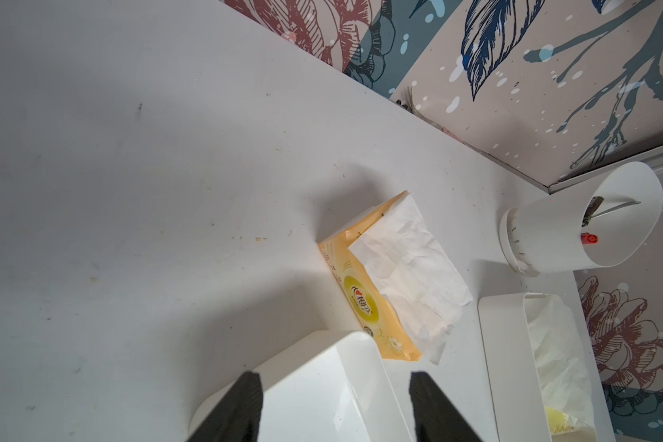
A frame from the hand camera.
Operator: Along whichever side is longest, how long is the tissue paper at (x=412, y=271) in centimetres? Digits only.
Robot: 11.6
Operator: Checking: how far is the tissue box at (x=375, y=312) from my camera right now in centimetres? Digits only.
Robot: 23.6
